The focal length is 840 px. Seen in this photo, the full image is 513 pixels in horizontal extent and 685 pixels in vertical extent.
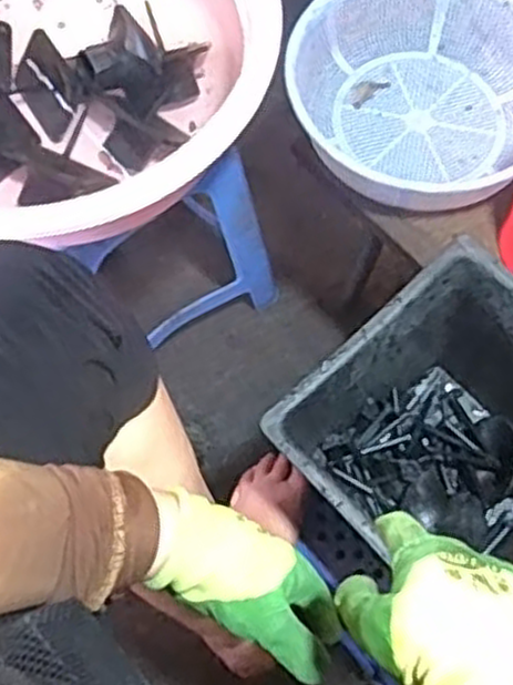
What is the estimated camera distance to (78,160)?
2.630ft

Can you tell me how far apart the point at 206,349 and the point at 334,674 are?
47.1 cm

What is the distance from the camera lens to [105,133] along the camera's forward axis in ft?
2.622

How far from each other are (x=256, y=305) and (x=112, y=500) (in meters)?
0.821

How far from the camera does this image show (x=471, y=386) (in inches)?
35.09

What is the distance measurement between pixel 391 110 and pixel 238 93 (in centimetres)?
21.8

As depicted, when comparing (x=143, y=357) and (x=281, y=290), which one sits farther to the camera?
(x=281, y=290)

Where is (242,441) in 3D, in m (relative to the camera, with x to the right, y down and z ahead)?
(-0.020, 0.139, 1.200)

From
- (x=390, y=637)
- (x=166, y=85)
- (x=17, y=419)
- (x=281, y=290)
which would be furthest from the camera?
(x=281, y=290)

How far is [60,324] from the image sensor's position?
0.538 metres

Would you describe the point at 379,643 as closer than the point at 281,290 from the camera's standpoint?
Yes

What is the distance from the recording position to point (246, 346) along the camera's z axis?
48.97 inches

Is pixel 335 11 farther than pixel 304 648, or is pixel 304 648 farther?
pixel 335 11

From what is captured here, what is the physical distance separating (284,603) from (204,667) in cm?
66.4

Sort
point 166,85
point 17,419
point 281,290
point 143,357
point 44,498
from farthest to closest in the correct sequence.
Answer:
point 281,290 → point 166,85 → point 143,357 → point 17,419 → point 44,498

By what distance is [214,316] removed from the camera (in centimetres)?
127.0

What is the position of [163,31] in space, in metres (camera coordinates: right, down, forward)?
(-0.094, -0.313, 0.833)

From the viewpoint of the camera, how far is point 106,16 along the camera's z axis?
853 mm

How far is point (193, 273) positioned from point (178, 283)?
0.028m

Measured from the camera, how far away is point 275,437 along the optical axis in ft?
2.192

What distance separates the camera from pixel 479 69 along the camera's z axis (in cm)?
87.8

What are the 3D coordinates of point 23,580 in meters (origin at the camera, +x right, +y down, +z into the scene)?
(-0.118, 0.120, 0.443)
